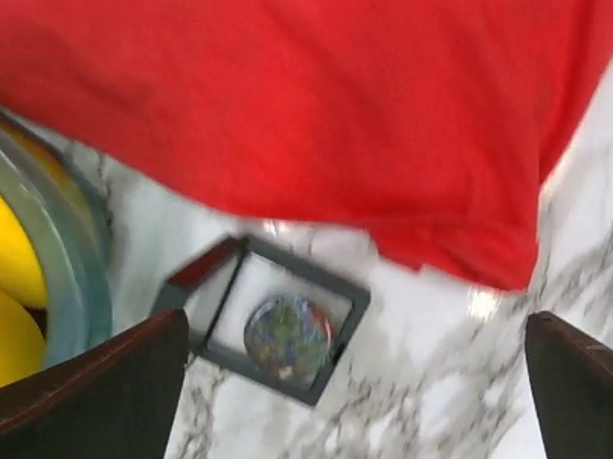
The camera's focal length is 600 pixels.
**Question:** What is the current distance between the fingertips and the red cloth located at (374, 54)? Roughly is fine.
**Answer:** Roughly 15cm.

